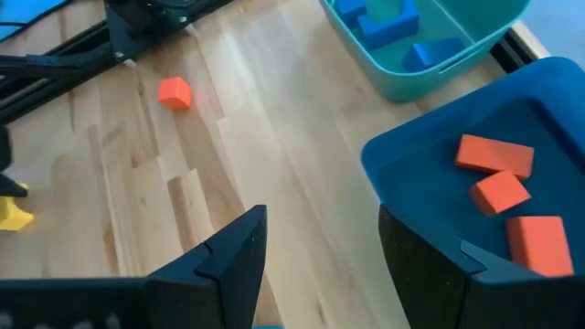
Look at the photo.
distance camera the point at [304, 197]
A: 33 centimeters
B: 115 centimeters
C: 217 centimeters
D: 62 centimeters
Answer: A
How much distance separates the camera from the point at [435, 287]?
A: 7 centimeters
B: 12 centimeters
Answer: A
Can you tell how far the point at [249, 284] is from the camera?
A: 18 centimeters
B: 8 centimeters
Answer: B
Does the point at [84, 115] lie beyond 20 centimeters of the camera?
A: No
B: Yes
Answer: B
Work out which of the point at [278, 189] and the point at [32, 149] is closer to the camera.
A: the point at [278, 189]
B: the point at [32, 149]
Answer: A
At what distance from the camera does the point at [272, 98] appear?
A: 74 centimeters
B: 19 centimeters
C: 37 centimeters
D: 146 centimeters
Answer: C
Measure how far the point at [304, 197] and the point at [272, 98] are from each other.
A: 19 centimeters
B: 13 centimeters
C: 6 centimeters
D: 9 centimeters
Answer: B
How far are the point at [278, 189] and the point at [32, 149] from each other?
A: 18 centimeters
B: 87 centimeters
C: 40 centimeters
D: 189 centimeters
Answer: C
